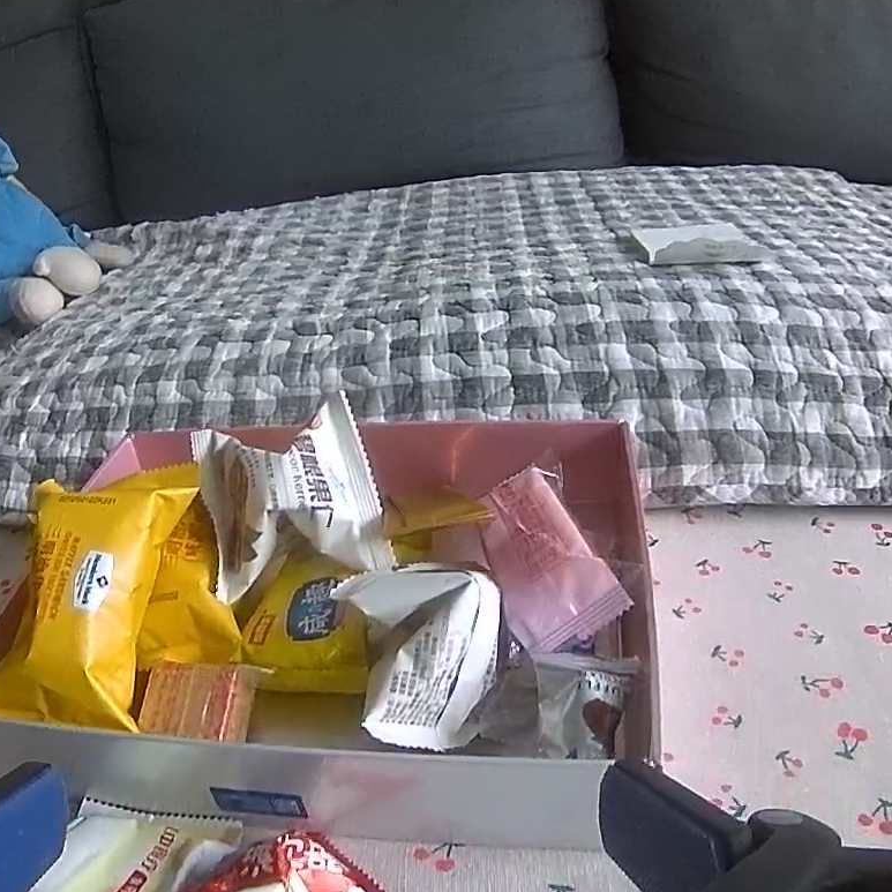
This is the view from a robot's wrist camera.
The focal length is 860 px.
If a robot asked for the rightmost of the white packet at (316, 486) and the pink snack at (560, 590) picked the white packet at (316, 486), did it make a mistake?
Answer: Yes.
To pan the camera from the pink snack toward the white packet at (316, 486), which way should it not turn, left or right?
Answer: Right.
